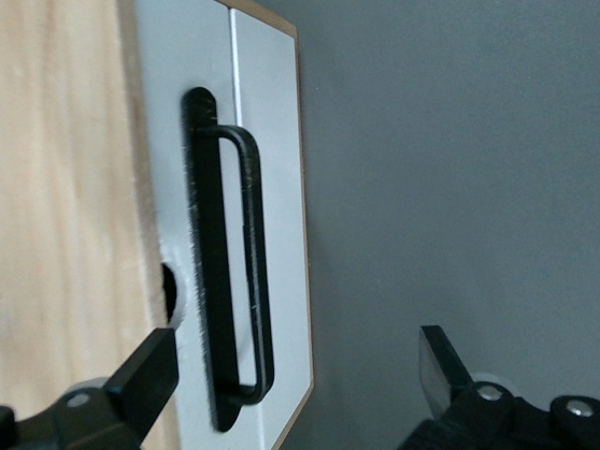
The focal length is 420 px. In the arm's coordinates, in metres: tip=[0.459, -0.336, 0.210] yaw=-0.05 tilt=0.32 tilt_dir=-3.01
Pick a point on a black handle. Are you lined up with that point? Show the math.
Black handle: at (256, 257)
Where the gripper would land: (390, 231)
Gap right in the picture: about -0.049 m
Gap up in the picture: about 0.019 m (measured parallel to the ground, though from here the point appears below the landing spot)
Picture right, in the arm's axes = (cos(yaw), sin(yaw)) = (cos(-0.05), sin(-0.05)) = (0.999, -0.050)
Picture up, in the arm's axes = (-sin(yaw), cos(yaw)) = (0.050, 0.999)
Move = gap right * picture right + gap up * picture up = -0.049 * (0.999, -0.050) + 0.019 * (0.050, 0.999) = (-0.048, 0.021) m
Goal = tip + move = (0.459, -0.336) + (-0.048, 0.021) = (0.411, -0.315) m
Distance to move = sqrt((-0.048)^2 + 0.021^2) = 0.052 m
Lined up (within 0.02 m)? 0.052 >= 0.02, so no
